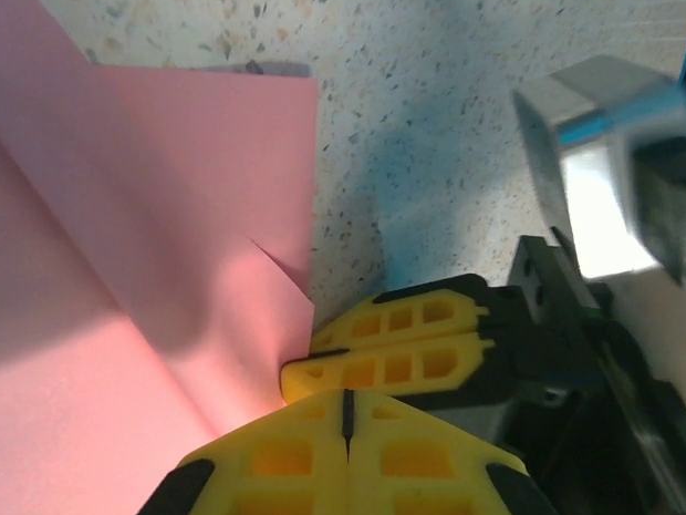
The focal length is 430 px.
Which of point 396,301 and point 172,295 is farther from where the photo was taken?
point 396,301

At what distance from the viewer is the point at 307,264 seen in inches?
5.36

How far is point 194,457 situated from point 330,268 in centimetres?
8.7

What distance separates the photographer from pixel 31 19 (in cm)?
7.2

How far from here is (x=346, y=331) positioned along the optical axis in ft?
0.47

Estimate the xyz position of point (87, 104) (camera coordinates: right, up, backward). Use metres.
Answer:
(-0.049, 0.029, -0.082)

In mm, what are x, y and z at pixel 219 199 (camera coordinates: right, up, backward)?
(-31, 14, -108)

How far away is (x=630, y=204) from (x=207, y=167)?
0.09 metres

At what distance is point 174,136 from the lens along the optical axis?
0.10m

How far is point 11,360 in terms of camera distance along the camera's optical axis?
8.6cm

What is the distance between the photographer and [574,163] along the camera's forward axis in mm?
88

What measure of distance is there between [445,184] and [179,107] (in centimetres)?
11.6

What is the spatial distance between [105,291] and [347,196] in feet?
0.25

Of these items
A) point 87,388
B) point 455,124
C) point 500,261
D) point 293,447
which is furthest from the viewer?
point 500,261

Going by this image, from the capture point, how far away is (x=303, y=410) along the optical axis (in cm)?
7.9

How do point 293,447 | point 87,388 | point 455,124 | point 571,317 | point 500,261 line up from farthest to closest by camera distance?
point 500,261
point 455,124
point 571,317
point 87,388
point 293,447

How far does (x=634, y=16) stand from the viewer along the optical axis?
0.28 meters

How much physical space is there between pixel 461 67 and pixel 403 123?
3.8cm

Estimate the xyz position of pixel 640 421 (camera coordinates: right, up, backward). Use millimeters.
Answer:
(69, -38, -100)

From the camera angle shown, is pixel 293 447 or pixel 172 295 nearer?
pixel 293 447

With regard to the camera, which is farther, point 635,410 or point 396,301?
point 396,301

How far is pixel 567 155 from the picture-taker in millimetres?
89

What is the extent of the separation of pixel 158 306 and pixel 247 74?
6.0 centimetres
